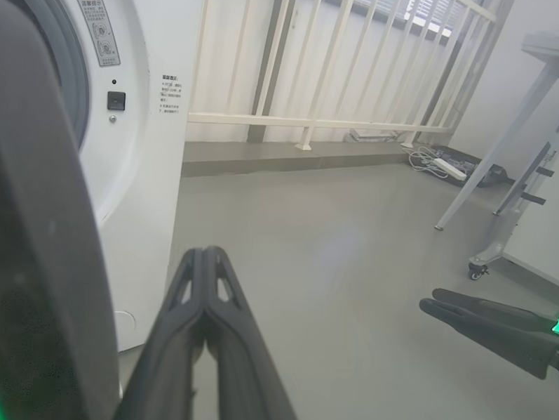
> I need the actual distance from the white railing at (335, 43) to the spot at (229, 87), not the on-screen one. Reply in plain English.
Somewhere around 0.49 m.
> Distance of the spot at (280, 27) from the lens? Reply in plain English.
About 1.38 m from the camera.
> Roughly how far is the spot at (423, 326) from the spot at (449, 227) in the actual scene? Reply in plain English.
About 0.73 m.
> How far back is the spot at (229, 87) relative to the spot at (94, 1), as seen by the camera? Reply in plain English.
Just about 1.12 m.
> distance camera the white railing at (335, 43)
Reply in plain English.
1.51 m, roughly.
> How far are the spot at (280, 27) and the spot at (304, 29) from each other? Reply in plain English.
Estimated: 0.10 m.
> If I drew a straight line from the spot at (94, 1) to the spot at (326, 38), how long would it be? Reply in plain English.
Around 1.36 m, point to point.
